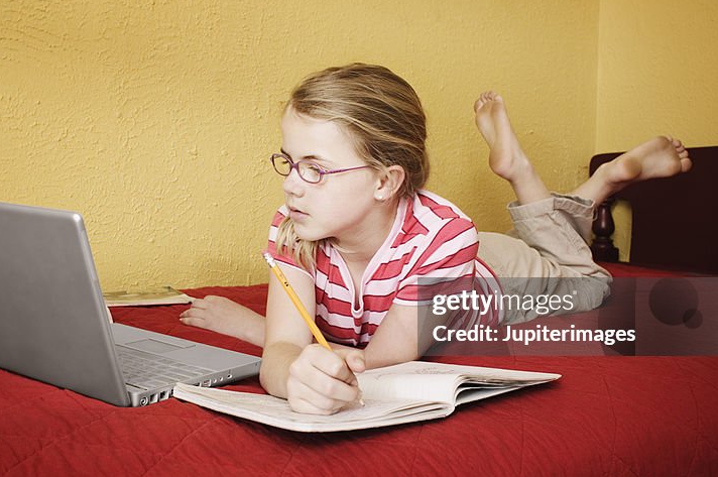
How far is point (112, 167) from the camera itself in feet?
4.76

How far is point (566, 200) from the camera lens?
1578 mm

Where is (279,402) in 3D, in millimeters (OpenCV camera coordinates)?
(-82, 169, 737)

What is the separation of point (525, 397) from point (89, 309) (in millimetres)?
491

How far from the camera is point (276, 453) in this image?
66 cm

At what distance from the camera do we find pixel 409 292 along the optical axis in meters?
0.93

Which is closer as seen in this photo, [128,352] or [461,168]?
[128,352]

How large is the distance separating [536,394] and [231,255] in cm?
96

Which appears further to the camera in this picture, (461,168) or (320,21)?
(461,168)

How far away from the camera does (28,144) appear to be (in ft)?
4.41

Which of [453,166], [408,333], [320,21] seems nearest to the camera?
[408,333]

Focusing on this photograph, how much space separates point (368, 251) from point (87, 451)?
1.74ft

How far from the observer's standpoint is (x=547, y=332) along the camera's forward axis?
1166 mm

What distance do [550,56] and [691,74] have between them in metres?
0.39

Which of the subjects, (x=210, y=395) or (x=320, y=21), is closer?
(x=210, y=395)

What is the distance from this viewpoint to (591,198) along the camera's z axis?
5.42ft

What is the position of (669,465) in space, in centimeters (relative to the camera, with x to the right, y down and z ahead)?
(33, 24, 80)

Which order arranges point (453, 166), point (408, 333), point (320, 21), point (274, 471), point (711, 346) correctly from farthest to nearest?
1. point (453, 166)
2. point (320, 21)
3. point (711, 346)
4. point (408, 333)
5. point (274, 471)

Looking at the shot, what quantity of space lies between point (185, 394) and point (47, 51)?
0.89 meters

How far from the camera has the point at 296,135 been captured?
3.12 ft

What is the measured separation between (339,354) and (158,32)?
103 centimetres

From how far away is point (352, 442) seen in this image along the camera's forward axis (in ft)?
2.24

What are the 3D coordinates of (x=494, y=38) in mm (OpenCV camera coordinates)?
(390, -577, 2047)
